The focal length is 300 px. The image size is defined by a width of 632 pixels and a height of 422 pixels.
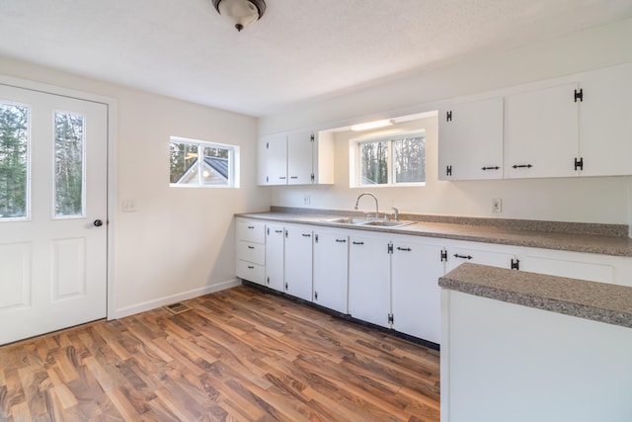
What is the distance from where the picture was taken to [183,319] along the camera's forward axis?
9.55 ft

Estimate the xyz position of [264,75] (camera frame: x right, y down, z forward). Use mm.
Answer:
(-471, -1228, 2709)

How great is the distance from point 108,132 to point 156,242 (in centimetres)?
118

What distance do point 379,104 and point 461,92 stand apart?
77 cm

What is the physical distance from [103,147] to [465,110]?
128 inches

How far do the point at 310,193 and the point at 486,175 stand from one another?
2123 mm

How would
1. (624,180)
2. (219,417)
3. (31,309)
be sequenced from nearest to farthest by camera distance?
(219,417) < (624,180) < (31,309)

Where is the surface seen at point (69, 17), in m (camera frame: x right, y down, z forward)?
(-1.49, -1.17, 1.81)

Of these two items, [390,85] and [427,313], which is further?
[390,85]

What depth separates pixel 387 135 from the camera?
3.21 metres

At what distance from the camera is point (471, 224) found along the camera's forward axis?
2.60 meters

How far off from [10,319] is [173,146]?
6.83 feet

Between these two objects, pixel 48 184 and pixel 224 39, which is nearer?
pixel 224 39

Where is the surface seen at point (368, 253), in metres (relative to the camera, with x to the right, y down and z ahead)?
(0.46, 0.37, 2.61)

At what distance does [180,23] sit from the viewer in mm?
1872

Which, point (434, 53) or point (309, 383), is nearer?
point (309, 383)

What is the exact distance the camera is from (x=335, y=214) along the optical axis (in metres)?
3.62

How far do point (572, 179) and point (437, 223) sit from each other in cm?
101

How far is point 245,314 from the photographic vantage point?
3014 millimetres

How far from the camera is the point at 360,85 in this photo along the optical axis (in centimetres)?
297

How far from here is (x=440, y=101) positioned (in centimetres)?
253

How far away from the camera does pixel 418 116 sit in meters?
2.77

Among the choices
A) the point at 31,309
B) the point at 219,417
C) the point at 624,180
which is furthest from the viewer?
the point at 31,309
